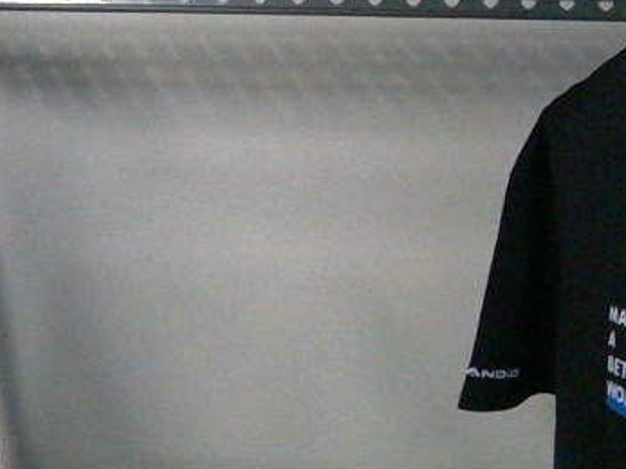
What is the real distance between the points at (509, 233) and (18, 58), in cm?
97.3
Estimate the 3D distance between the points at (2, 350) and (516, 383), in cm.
103.1
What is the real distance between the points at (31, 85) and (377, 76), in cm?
62.7
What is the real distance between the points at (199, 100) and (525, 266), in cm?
62.7
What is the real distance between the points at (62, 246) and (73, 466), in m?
0.40
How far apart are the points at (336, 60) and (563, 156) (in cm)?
75.5
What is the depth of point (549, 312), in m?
0.70
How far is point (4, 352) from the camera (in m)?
1.34
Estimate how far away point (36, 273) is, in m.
1.29
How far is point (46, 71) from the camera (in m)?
1.30
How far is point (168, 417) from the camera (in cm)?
125.5
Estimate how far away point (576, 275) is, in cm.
73.4
